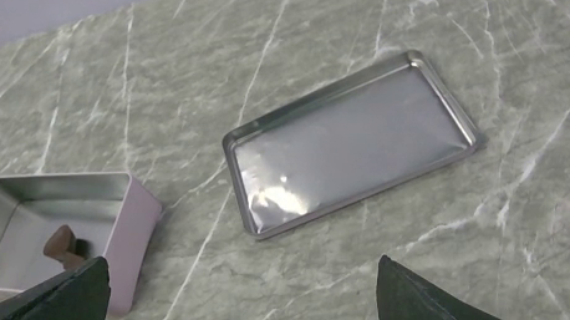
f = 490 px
Would rotating the camera to the right push the metal tin at (387,125) further from the centre of view?
(1) yes
(2) no
2
Between the metal tin at (387,125) and the image centre, which has the smaller pixel x-coordinate, the object or the centre?
(1) the centre
(2) the object
1
